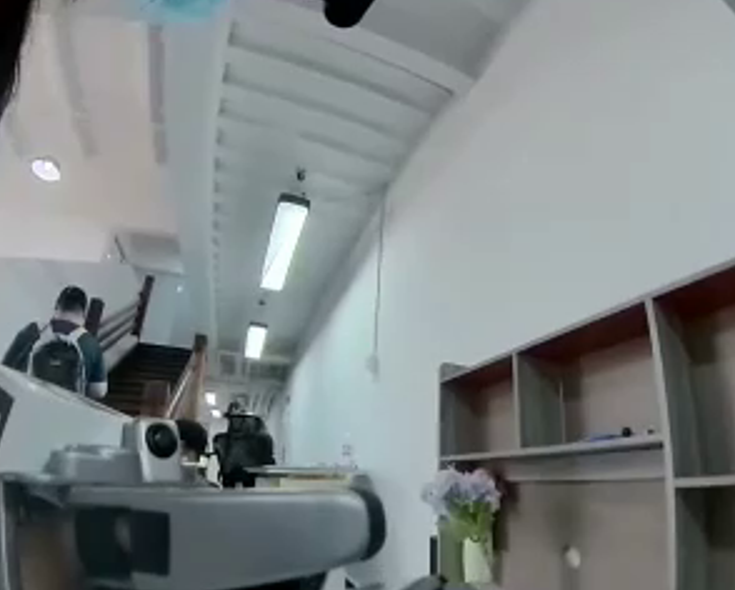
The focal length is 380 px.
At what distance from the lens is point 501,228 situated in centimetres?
118.9

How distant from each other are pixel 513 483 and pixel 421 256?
1171mm

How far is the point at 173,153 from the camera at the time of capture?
7.995 ft

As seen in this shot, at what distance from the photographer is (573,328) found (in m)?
0.601

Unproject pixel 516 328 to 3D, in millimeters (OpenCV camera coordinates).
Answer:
(405, 82, 991)

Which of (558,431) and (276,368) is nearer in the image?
(558,431)

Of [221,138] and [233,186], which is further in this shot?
[233,186]

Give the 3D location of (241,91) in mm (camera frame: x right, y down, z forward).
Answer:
(-720, -1140, 2136)

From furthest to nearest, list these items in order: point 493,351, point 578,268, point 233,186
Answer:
point 233,186 > point 493,351 > point 578,268

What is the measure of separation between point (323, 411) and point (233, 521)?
304.2cm

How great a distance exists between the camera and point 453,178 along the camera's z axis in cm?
164.0

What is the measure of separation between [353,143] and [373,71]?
0.503 meters

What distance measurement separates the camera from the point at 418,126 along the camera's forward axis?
2234mm

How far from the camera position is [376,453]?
1780 millimetres

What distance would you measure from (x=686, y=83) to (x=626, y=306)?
577 millimetres

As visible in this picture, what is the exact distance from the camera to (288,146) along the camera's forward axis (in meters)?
2.471

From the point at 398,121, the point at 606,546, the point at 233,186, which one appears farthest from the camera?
the point at 233,186

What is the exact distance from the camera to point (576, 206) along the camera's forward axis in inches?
34.66

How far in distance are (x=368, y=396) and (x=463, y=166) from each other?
1.260m

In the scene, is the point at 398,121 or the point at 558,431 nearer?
the point at 558,431

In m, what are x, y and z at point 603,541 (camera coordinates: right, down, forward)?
(0.438, 0.454, 0.518)

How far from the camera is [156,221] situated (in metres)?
5.743

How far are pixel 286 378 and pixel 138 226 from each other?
10.817ft
